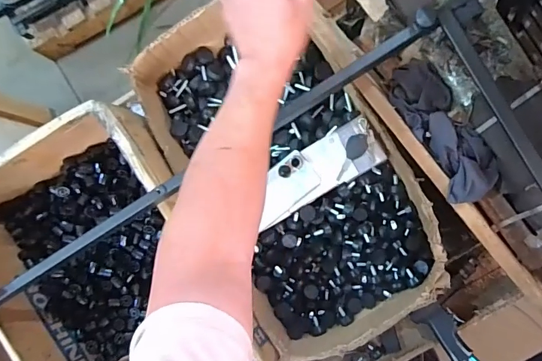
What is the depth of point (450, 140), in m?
0.581
